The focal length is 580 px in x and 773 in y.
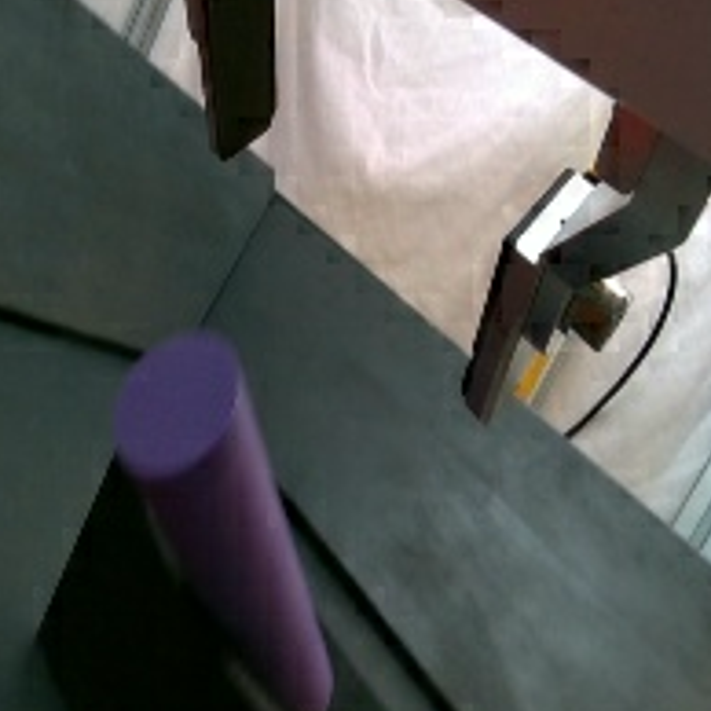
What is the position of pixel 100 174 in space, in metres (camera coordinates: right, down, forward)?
(-0.200, -0.107, 0.437)

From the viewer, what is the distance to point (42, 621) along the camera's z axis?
0.668 ft

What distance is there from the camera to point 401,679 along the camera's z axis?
35.9 cm

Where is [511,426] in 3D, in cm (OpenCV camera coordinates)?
(12.7, 4.4, 47.8)

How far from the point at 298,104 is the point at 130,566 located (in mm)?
633

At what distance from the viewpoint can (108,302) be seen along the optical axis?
431mm

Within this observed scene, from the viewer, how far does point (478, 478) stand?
0.45 metres

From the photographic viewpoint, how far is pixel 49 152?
1.308 feet

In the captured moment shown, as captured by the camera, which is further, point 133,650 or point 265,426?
point 265,426

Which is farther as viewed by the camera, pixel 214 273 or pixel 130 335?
pixel 214 273

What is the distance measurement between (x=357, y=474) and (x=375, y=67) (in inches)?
16.89

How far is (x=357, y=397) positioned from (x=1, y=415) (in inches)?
10.70

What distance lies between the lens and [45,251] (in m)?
0.39

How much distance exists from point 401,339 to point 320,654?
321 millimetres

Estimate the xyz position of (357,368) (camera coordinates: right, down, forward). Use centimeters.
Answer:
(0.1, 0.8, 50.4)

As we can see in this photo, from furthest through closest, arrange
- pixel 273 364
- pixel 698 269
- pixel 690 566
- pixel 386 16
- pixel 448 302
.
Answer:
pixel 386 16 → pixel 448 302 → pixel 698 269 → pixel 273 364 → pixel 690 566

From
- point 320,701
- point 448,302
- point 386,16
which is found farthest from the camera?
point 386,16

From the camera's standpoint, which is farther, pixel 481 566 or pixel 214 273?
pixel 214 273

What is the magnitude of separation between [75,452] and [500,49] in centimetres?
55.1

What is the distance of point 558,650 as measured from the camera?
37.6 cm

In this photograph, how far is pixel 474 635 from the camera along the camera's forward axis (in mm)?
378

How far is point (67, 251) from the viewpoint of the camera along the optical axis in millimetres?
404

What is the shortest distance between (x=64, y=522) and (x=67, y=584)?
68 mm
